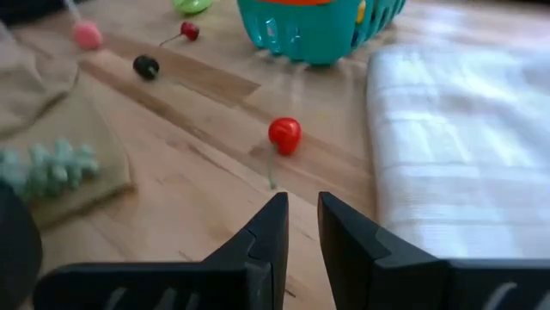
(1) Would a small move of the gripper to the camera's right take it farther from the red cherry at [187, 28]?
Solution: Yes.
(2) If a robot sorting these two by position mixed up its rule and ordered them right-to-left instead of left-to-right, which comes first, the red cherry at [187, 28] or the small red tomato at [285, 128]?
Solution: The small red tomato.
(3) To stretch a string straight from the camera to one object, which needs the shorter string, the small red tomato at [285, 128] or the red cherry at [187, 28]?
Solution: The small red tomato.
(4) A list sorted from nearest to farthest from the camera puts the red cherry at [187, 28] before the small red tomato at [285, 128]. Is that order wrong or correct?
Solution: Wrong.
